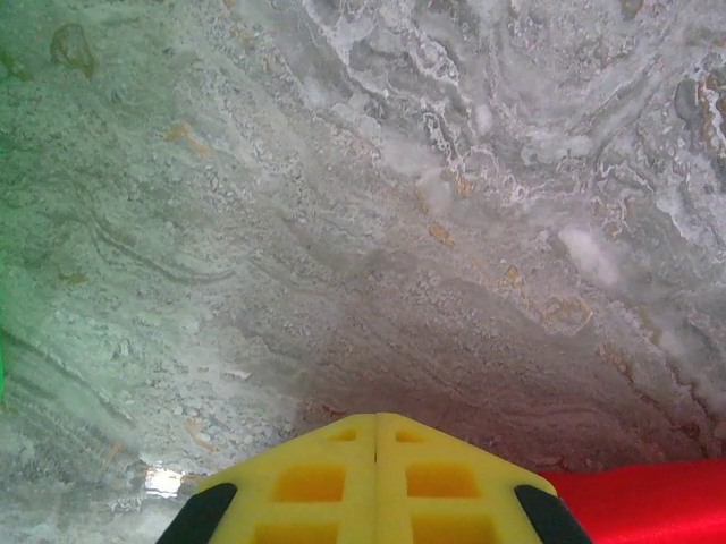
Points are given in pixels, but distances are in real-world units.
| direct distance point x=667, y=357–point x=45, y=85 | 259 mm |
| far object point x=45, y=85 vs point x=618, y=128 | Point x=618, y=128 |
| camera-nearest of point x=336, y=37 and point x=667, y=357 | Point x=336, y=37 |
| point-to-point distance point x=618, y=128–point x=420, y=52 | 83 mm |
